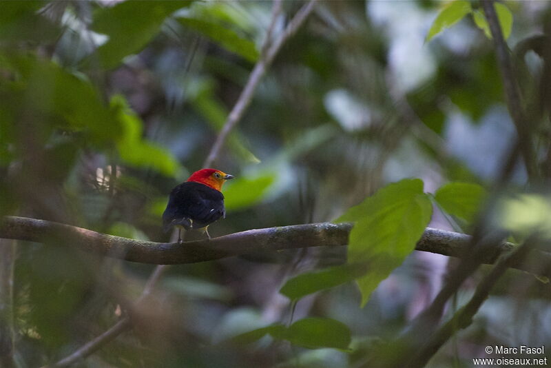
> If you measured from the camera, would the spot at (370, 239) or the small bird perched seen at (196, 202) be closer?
spot at (370, 239)
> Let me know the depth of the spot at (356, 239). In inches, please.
29.0
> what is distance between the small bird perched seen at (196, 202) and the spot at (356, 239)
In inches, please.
11.6
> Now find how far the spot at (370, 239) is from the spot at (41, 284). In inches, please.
10.6
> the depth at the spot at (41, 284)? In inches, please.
23.7
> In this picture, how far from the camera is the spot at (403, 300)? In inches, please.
58.3
